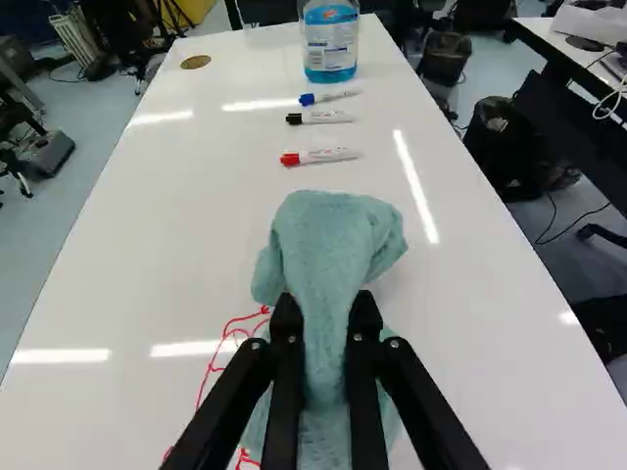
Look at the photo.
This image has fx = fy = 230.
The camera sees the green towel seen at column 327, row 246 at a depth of 145 mm.
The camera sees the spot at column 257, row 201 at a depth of 332 mm.
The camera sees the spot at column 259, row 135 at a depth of 410 mm.
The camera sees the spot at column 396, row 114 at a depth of 421 mm.
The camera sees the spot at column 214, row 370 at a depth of 223 mm.
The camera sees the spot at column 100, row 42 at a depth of 2432 mm.
